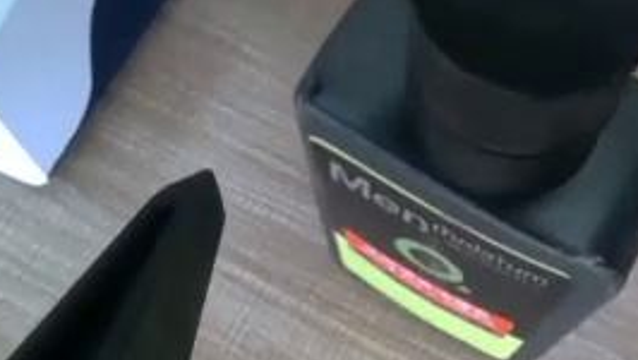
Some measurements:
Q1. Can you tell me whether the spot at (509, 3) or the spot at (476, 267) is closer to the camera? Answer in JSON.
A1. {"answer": "spot at (509, 3)"}

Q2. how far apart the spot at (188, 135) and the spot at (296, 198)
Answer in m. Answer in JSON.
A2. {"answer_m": 0.036}

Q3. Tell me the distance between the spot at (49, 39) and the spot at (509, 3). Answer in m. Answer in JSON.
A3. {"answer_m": 0.140}

